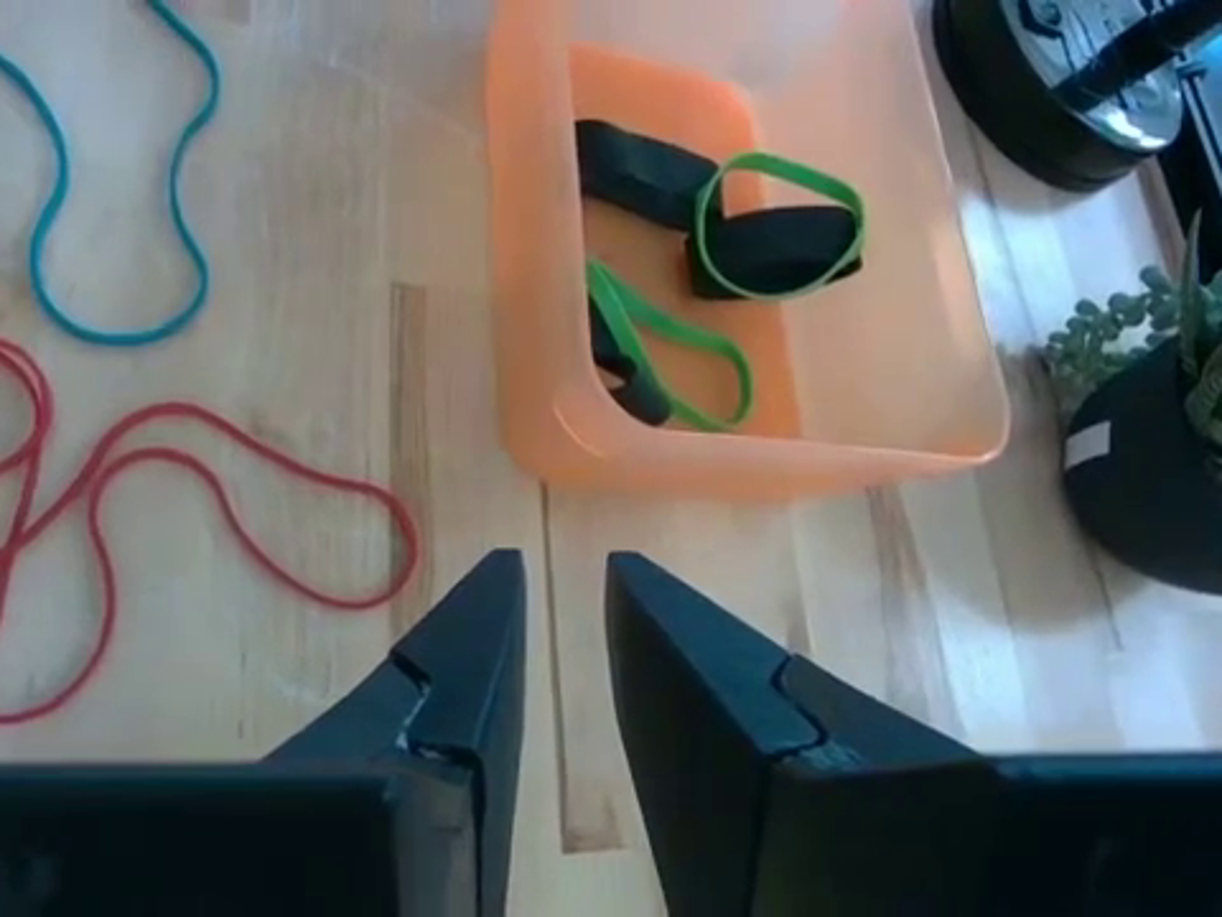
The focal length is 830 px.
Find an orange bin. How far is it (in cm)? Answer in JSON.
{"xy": [879, 408], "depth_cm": 25.6}
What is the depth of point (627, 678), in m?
0.10
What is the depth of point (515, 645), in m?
0.08
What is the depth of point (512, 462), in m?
0.24
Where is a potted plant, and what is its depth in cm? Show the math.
Location: (1197, 398)
Edge pixels: (1183, 273), (1183, 587)
Size in pixels = 587 - 273 = 314 px
Physical size ≈ 10.8 cm
Depth = focal length · physical size / size in pixels = 830 · 10.8 / 314 = 28.5 cm
